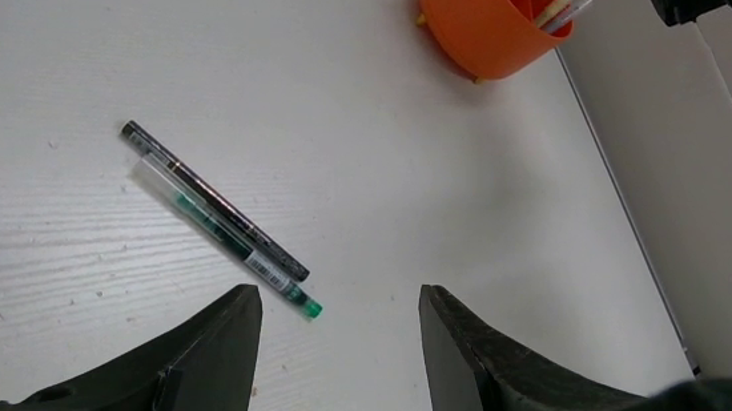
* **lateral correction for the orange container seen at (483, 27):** Right.
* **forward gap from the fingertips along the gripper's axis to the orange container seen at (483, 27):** 371 millimetres.
